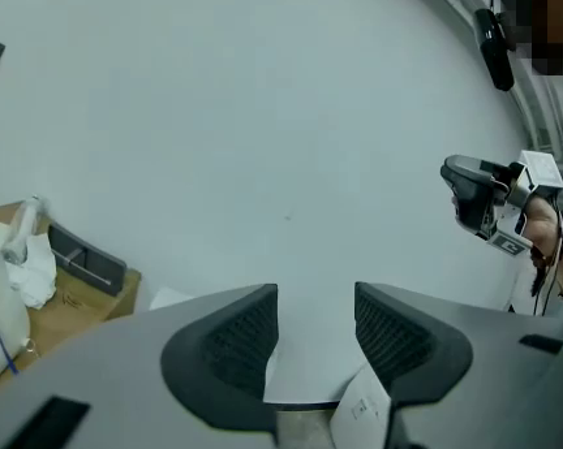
Looking through the camera, point (339, 245) is about 0.750 meters away.
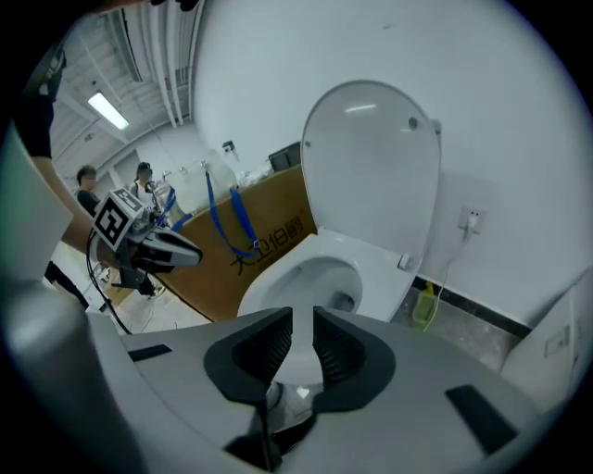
Looking through the camera, point (210, 320) is about 0.483 meters away.
